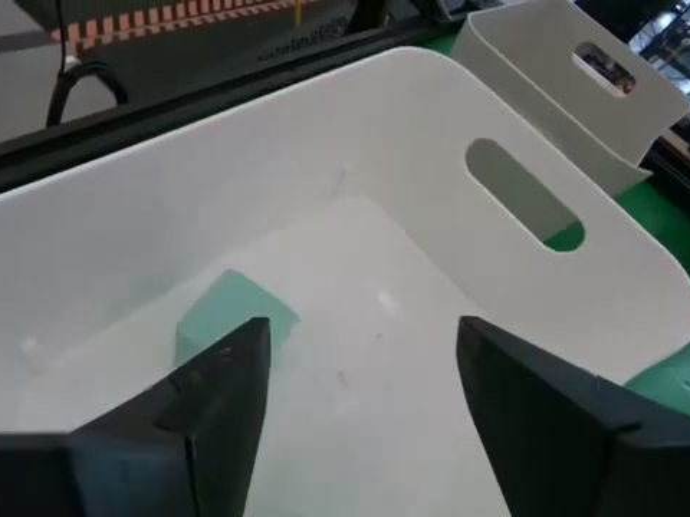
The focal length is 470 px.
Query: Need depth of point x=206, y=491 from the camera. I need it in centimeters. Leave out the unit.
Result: 6.6
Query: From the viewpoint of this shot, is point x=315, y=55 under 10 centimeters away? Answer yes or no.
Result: no
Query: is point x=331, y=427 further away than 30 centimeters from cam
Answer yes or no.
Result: no
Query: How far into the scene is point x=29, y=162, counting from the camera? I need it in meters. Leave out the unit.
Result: 0.175
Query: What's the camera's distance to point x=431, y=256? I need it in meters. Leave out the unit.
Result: 0.240
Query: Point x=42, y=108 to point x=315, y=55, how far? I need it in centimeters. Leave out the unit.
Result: 126.5
